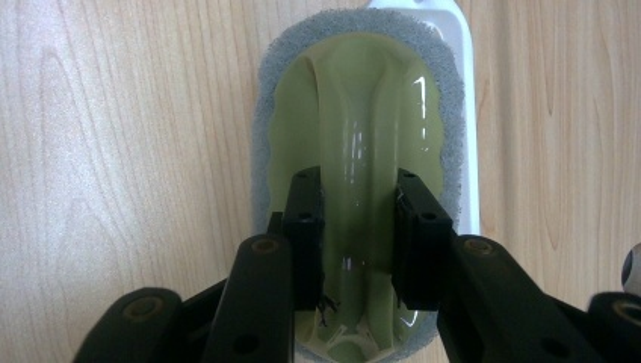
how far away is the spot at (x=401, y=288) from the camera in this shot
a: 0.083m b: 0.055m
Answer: a: 0.083m
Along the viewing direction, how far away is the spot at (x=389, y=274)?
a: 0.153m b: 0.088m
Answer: b: 0.088m
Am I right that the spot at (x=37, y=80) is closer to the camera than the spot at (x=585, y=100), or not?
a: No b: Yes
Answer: b: Yes
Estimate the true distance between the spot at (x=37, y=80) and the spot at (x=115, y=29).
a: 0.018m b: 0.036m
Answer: b: 0.036m
